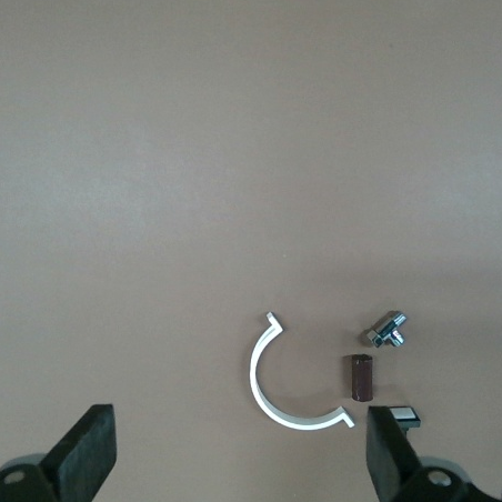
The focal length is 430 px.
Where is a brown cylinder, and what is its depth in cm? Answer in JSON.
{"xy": [361, 362], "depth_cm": 59.6}
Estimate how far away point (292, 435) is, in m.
0.631
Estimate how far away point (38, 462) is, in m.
0.116
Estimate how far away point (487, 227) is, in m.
0.607
